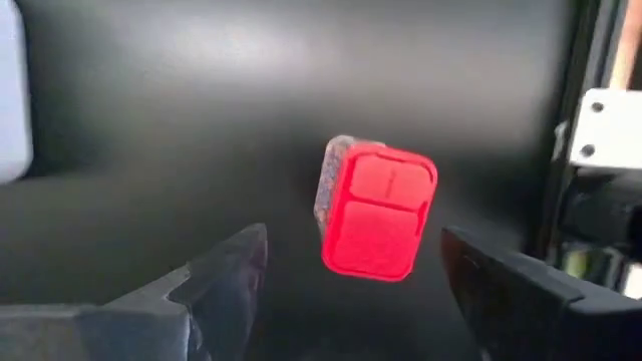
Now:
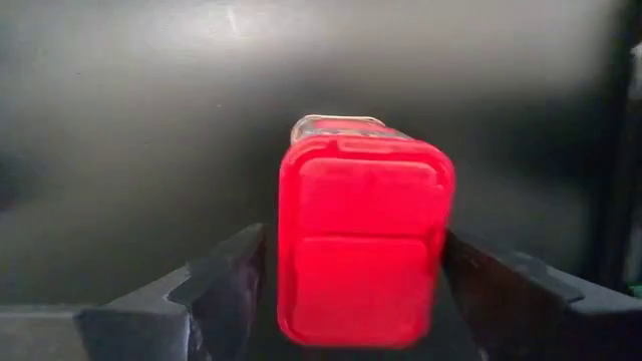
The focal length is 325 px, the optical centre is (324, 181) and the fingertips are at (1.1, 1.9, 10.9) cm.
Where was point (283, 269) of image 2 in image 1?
[333, 220]
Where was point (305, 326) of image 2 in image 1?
[341, 258]
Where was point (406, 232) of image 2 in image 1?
[409, 206]
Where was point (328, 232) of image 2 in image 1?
[364, 202]
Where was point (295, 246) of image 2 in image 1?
[344, 205]
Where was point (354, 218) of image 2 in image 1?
[381, 196]
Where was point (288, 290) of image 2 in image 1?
[333, 234]
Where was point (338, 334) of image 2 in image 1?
[359, 269]
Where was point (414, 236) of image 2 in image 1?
[413, 209]
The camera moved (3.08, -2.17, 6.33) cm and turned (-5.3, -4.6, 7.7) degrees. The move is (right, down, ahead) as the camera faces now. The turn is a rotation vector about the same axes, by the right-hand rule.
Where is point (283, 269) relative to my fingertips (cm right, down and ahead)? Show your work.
Match in image 1: (333, 220)
Lens distortion: small
Corrected for the turn = (333, 220) rotated by (5.3, 4.6, -7.7) degrees = (362, 187)
Parallax in y = 187 - 269 = -82 px
Pixels from centre = 187 - 181 = 6 px
Depth = (focal length * move down - pixels from centre * move ahead) / parallax = (325 * (-2.17) - 6 * 6.33) / (-82) = (-705.25 - 37.98) / (-82) = -743.23 / (-82) = 9.1 cm
Right of the camera = (x - centre x) * depth / focal length = (283 - 324) * 9.1 / 325 = -1.1 cm
Down from the camera = (y - centre y) * depth / focal length = (269 - 181) * 9.1 / 325 = 2.5 cm
Offset = (right, down, depth) - fingertips = (-1.1, 2.5, 9.1) - (1.1, 1.9, 10.9) = (-2.2, 0.6, -1.8) cm
Would closing now pinch that exact spot? maybe
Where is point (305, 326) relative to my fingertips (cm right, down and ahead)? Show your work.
Match in image 1: (341, 258)
Lens distortion: small
Corrected for the turn = (341, 258) rotated by (5.3, 4.6, -7.7) degrees = (375, 223)
Parallax in y = 223 - 326 = -103 px
Pixels from centre = 223 - 181 = 42 px
Depth = (focal length * move down - pixels from centre * move ahead) / parallax = (325 * (-2.17) - 42 * 6.33) / (-103) = (-705.25 - 265.86) / (-103) = -971.11 / (-103) = 9.4 cm
Right of the camera = (x - centre x) * depth / focal length = (305 - 324) * 9.4 / 325 = -0.5 cm
Down from the camera = (y - centre y) * depth / focal length = (326 - 181) * 9.4 / 325 = 4.2 cm
Offset = (right, down, depth) - fingertips = (-0.5, 4.2, 9.4) - (1.1, 1.9, 10.9) = (-1.6, 2.3, -1.5) cm
Would closing now pinch that exact spot? maybe
